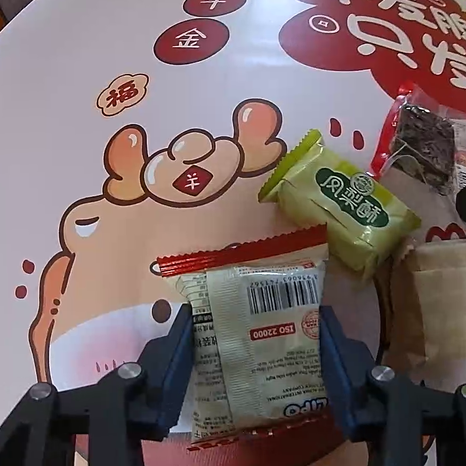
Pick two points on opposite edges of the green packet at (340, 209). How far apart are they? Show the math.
Physical size: about 6.3 cm
Opposite edges: (281, 159), (390, 252)
Apparent size = sqrt((390 - 281)^2 + (252 - 159)^2) = 143 px
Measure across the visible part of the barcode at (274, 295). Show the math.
Physical size: about 2.5 cm
Opposite edges: (248, 299), (317, 290)
Apparent size = sqrt((317 - 248)^2 + (299 - 290)^2) = 70 px
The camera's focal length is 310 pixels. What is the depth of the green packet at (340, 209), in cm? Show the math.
Depth = focal length * physical size / apparent size = 310 * 6.3 / 143 = 13.7 cm
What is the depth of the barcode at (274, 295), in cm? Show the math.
Depth = focal length * physical size / apparent size = 310 * 2.5 / 70 = 11.1 cm
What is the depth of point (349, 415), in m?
0.067
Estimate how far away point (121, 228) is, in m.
0.140
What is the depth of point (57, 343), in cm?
12.1
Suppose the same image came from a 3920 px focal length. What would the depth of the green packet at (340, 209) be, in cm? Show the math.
Depth = focal length * physical size / apparent size = 3920 * 6.3 / 143 = 172.7 cm
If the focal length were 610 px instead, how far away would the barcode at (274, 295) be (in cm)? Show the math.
Depth = focal length * physical size / apparent size = 610 * 2.5 / 70 = 21.8 cm
